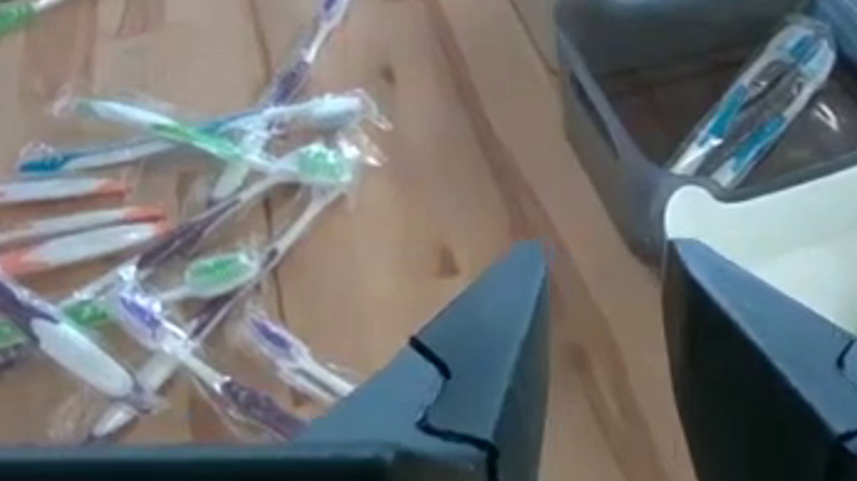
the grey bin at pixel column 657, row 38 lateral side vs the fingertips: right
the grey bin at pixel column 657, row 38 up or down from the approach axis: down
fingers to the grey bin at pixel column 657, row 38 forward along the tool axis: 0.370 meters
